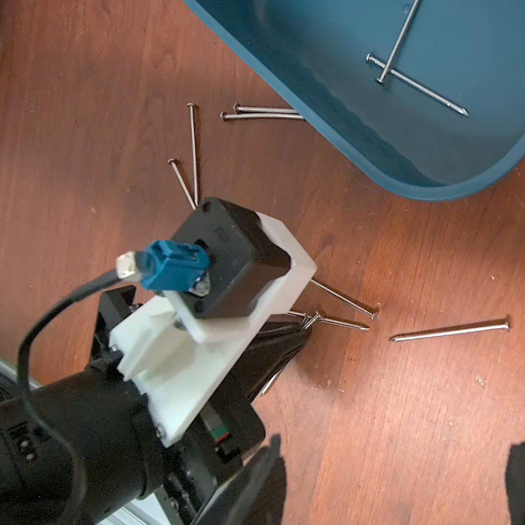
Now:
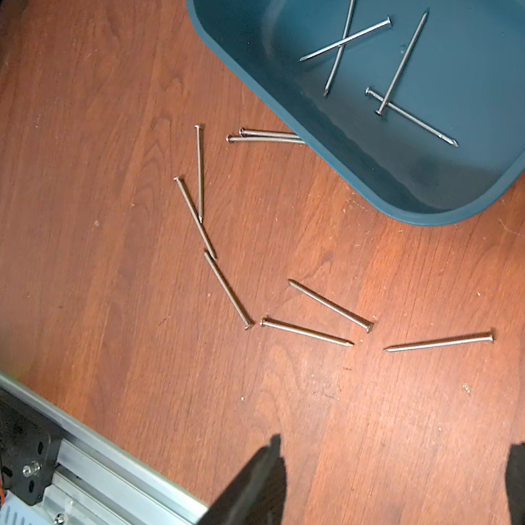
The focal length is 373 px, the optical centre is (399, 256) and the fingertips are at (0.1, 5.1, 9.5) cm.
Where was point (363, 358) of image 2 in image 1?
[368, 347]
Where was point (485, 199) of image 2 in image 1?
[497, 170]
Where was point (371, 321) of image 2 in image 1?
[375, 308]
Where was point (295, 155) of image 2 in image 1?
[293, 132]
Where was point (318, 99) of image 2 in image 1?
[315, 69]
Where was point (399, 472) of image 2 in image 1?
[408, 469]
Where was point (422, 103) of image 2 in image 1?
[428, 69]
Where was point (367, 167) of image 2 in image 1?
[368, 140]
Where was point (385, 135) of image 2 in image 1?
[388, 106]
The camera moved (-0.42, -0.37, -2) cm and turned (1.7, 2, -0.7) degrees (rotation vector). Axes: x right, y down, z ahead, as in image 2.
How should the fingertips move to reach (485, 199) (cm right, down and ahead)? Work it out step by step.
In image 1: (497, 170)
Lens distortion: small, but non-square pixels can throw off triangulation
Depth: about 17.4 cm
Right of the camera: about 4.0 cm
Down from the camera: about -2.5 cm
Offset = (right, down, depth) - fingertips = (4.0, -2.5, 17.4) - (0.1, 5.1, 9.5) = (3.9, -7.6, 7.9) cm
Would the fingertips close on that exact spot? no
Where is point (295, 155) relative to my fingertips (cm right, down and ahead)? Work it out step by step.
In image 1: (293, 132)
Lens distortion: small
Corrected for the turn = (293, 132) rotated by (-1.7, -2, 0.7) degrees = (281, 142)
Shift in x = 281 - 295 = -14 px
Pixels from centre = 281 - 399 = -118 px
Depth = (focal length * move right - pixels from centre * move ahead) / shift = (373 * (-0.42) - (-118) * (-2)) / (-14) = (-156.66 - 236) / (-14) = -392.66 / (-14) = 28.0 cm
Right of the camera: about -7.8 cm
Down from the camera: about -7.0 cm
Offset = (right, down, depth) - fingertips = (-7.8, -7.0, 28.0) - (0.1, 5.1, 9.5) = (-7.9, -12.1, 18.5) cm
Would the fingertips close on that exact spot? no
